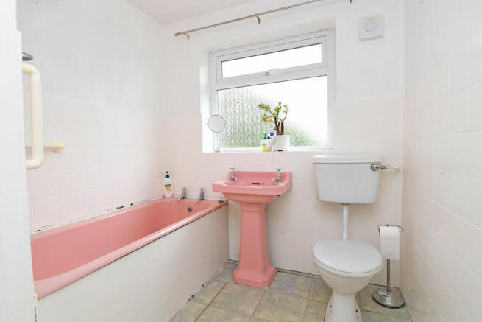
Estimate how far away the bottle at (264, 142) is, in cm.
207.8
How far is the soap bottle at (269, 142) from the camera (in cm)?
208.2
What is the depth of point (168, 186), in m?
2.305
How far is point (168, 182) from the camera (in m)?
2.305
